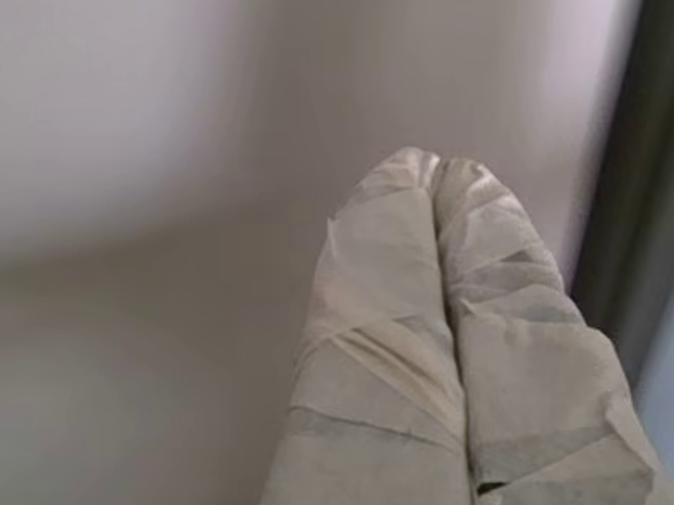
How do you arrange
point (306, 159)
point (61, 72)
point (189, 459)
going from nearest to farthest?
point (61, 72) < point (306, 159) < point (189, 459)

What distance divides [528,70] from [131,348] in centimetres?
30.5

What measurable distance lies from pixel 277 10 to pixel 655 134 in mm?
312

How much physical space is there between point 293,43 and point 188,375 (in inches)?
10.90

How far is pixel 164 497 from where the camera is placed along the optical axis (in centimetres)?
83.6

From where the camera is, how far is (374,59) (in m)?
0.571

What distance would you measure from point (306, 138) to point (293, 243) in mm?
88

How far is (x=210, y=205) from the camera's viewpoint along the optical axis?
0.604 m

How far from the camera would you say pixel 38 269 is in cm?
58.5

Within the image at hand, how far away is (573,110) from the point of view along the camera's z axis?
2.242 ft

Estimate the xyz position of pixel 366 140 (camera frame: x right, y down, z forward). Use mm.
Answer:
(17, -67, 616)

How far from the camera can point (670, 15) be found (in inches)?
25.40

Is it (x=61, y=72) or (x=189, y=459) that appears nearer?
(x=61, y=72)

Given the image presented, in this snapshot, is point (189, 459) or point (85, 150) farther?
point (189, 459)

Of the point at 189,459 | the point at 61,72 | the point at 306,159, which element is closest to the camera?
the point at 61,72

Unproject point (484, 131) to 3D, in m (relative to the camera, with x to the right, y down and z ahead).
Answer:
(0.093, -0.077, 0.658)

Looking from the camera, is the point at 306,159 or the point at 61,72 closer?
the point at 61,72

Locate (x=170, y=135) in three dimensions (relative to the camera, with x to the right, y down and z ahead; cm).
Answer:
(-8.8, -6.2, 55.2)

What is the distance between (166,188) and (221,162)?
0.034 metres

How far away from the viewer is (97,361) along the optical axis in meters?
0.669

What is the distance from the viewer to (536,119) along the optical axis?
67.4cm

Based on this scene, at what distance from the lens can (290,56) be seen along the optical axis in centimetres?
54.6

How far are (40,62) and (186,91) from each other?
0.258 feet
